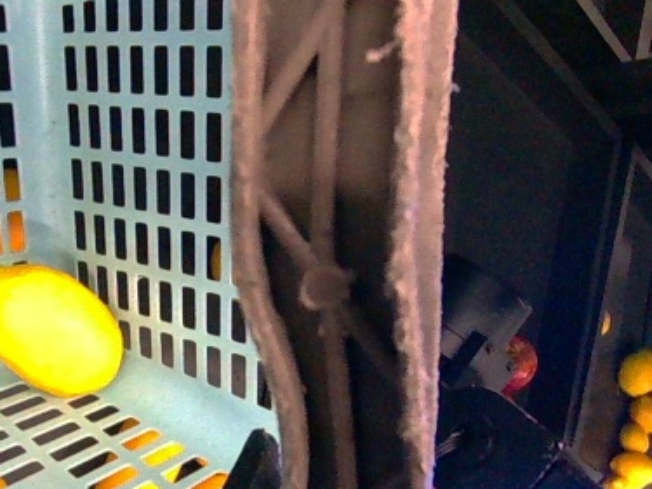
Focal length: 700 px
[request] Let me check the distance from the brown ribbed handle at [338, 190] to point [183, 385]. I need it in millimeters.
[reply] 261 millimeters.
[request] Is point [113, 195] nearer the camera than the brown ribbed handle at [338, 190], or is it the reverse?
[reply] The brown ribbed handle at [338, 190].
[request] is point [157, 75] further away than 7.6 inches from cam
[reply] Yes.
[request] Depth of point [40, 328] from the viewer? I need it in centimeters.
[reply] 30.6 centimeters.
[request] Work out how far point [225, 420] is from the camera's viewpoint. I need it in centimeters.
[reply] 30.2 centimeters.
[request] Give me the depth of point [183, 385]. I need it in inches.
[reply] 12.4 inches.
